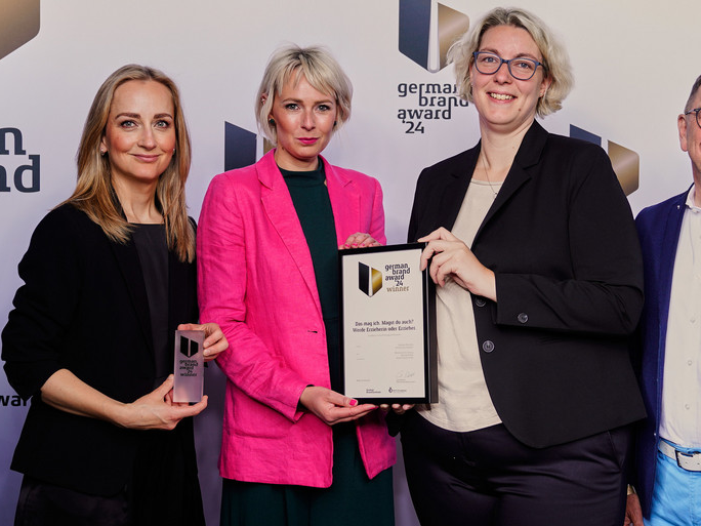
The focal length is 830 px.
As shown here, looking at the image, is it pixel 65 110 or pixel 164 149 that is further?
pixel 65 110

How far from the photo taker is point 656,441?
6.48ft

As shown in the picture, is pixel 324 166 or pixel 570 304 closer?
pixel 570 304

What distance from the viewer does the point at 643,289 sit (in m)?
1.93

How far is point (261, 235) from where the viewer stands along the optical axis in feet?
7.26

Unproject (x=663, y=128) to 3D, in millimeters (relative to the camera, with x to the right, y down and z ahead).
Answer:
(1163, -499, 2998)

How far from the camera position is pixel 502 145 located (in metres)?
2.08

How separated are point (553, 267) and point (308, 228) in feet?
2.20

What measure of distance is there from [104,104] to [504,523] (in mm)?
1488

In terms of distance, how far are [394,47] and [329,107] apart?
0.93 metres

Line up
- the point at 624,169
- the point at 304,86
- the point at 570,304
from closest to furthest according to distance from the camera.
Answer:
the point at 570,304, the point at 304,86, the point at 624,169

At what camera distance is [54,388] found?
6.92 ft

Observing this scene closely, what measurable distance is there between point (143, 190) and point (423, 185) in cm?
76

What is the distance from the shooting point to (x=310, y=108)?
2.22 meters

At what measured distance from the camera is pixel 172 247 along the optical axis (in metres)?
2.27

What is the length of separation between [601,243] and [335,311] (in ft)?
2.35

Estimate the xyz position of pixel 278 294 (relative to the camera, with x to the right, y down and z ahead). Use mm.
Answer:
(-186, 82, 2191)

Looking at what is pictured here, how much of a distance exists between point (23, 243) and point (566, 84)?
2105mm

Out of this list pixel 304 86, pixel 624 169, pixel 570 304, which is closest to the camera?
pixel 570 304

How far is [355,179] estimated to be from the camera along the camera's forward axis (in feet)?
7.64

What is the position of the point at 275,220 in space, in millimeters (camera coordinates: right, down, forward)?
(-196, -111, 2207)

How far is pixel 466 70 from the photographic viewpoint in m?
2.18

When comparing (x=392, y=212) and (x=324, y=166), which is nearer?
(x=324, y=166)
